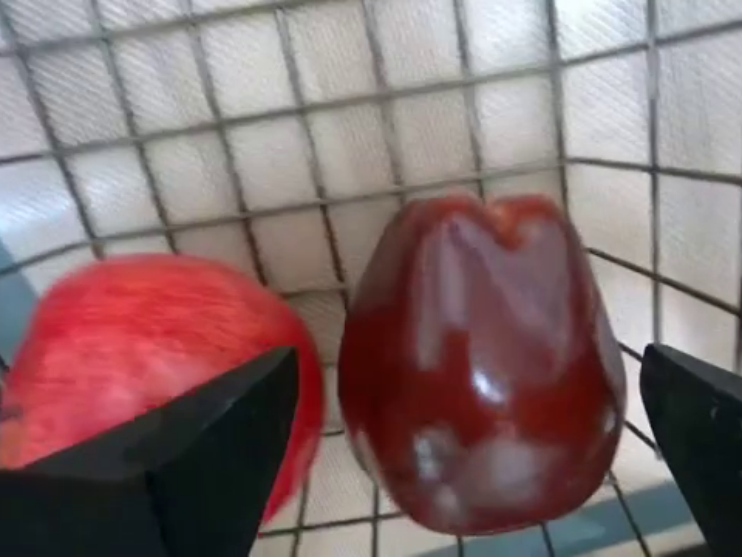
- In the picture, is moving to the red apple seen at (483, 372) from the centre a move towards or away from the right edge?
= towards
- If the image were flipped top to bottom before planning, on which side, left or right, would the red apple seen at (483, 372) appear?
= right
